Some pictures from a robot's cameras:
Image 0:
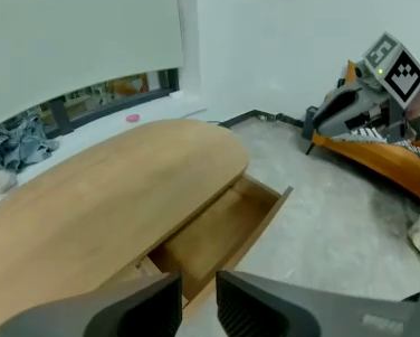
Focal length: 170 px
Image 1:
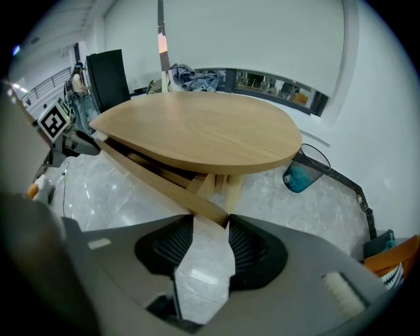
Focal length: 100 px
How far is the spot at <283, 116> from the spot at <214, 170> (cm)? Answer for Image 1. 28.4
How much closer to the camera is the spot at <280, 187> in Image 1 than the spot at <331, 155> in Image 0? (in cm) 77.4
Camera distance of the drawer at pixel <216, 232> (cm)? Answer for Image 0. 38.3
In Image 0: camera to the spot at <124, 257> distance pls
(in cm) 22.1
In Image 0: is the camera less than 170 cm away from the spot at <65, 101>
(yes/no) Yes.
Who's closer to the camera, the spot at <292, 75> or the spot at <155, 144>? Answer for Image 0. spot at <155, 144>
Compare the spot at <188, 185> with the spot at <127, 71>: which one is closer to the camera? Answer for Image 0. spot at <188, 185>
